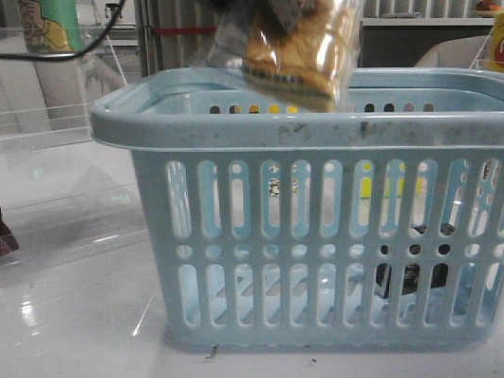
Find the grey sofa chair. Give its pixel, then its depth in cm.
(463, 52), 162.5 cm
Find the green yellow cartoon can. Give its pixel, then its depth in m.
(48, 27), 0.571 m
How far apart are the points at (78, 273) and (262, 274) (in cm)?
24.1
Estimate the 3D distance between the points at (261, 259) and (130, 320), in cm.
15.0
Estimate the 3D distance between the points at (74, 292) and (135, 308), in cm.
6.8
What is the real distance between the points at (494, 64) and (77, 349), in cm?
62.6
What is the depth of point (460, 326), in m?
0.341
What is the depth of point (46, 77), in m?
1.616
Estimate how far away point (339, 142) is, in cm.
25.6
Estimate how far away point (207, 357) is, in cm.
34.9
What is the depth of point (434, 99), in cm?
45.8
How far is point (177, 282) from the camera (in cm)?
32.4
